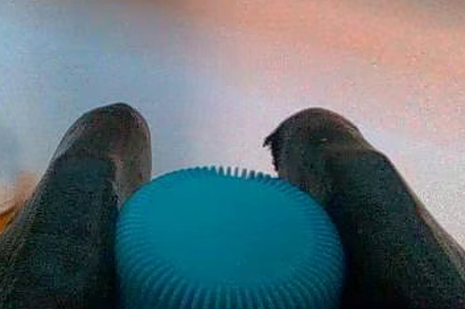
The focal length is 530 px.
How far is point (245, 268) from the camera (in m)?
0.062
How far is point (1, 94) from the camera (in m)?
0.239
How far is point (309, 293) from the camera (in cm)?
6.1
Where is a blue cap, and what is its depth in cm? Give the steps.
Pixel: (230, 255)
Edge pixels: (119, 289), (340, 289)
Span in the image = 340 - 119 = 221 px
Real span ≈ 2.6 cm
Depth = focal length * real span / span in the image = 530 * 2.6 / 221 = 6.2 cm
